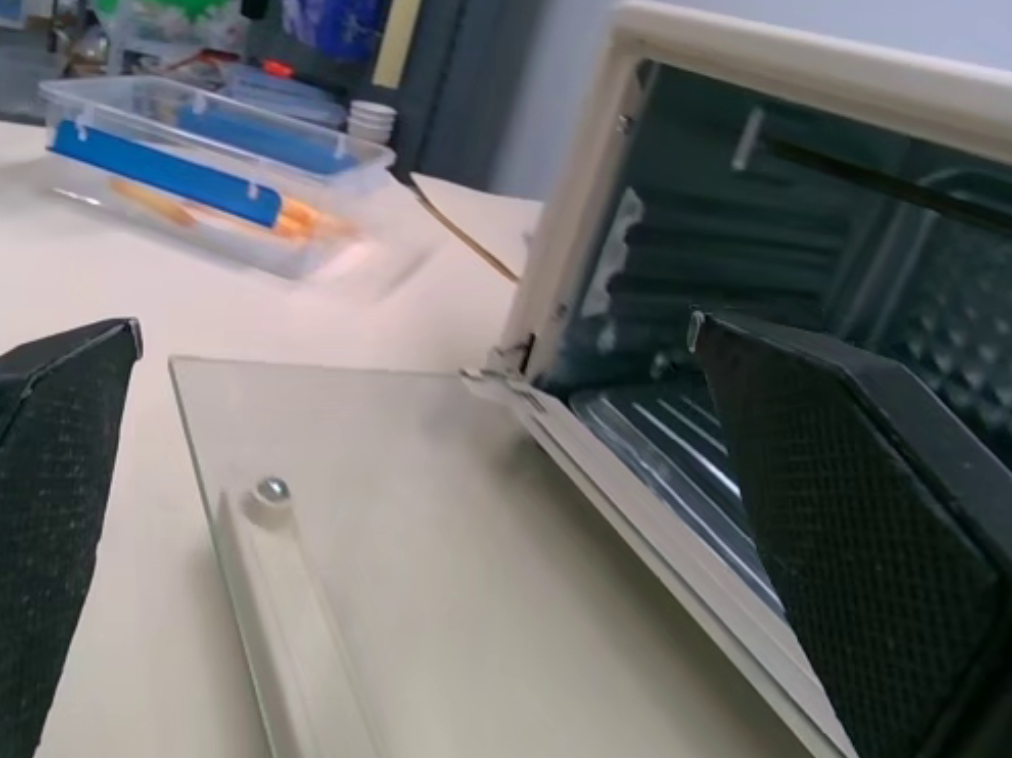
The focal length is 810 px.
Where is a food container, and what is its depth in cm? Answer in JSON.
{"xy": [266, 188], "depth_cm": 46.1}
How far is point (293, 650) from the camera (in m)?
0.202
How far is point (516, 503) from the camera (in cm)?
30.8
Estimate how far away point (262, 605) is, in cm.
21.3
